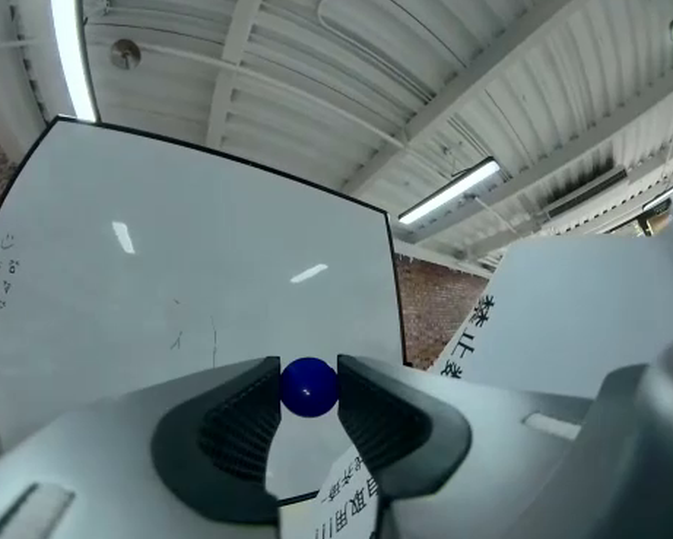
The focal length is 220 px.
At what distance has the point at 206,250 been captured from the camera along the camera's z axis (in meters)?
0.444

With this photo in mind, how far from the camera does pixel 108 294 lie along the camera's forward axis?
297 millimetres

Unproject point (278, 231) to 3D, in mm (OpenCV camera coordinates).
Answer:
(-156, -101, 568)

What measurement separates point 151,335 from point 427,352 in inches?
130.33

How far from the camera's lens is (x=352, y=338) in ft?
1.996

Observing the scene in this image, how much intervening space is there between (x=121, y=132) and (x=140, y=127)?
1.776m

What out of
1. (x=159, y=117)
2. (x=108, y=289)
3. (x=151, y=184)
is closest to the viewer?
(x=108, y=289)

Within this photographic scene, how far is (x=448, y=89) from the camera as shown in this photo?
131.5 centimetres

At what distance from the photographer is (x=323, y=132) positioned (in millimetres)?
1748

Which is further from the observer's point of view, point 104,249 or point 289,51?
point 289,51

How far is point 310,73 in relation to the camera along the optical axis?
1.218m

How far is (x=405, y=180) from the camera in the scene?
238.8 cm

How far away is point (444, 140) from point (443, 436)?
2430 millimetres

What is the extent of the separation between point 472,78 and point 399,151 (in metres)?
0.835

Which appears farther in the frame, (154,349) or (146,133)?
(146,133)

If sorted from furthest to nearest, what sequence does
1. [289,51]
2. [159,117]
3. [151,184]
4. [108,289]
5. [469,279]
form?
[469,279]
[159,117]
[289,51]
[151,184]
[108,289]

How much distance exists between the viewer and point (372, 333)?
2.151 ft

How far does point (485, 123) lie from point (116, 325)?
2.668 meters

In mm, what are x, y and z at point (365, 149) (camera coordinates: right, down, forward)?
(308, -1155, 1965)

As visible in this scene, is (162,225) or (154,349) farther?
(162,225)

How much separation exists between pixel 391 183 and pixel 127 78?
9.045 feet

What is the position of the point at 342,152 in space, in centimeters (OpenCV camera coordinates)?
(7.9, -114.3, 199.1)

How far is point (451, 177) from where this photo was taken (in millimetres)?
2167
